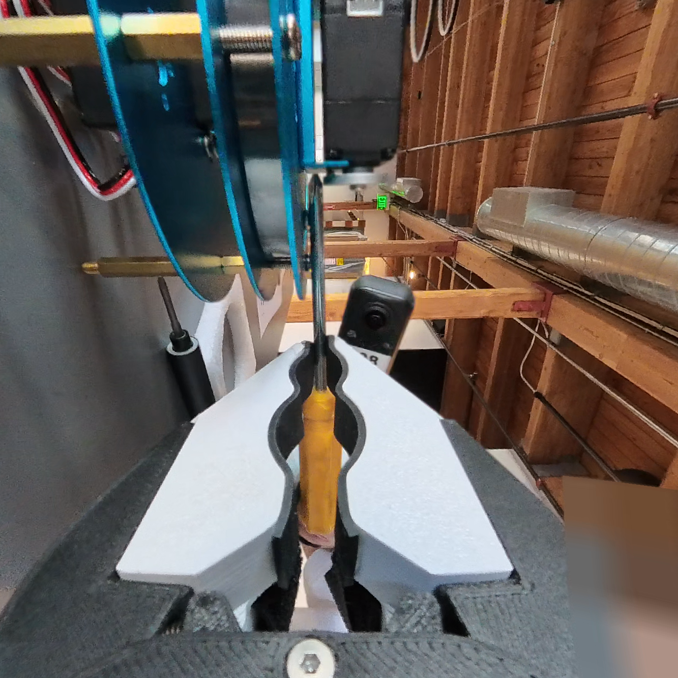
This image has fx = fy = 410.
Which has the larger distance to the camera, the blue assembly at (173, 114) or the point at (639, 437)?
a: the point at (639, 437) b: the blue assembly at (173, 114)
a
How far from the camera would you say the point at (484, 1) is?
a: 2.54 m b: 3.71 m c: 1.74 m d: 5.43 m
d
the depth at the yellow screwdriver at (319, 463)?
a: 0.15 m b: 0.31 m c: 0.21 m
a
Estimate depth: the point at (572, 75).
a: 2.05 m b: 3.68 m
b
